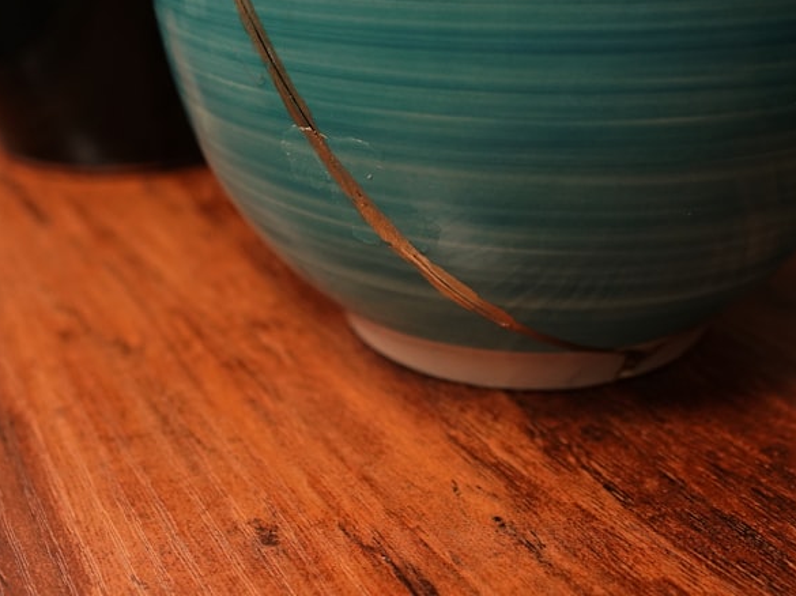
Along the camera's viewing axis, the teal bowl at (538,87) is 32.3 cm out.
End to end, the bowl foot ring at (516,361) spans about 6.8 cm.
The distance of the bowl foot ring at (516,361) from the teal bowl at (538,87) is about 7.7 cm.
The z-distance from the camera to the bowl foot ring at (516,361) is 37.9 cm.
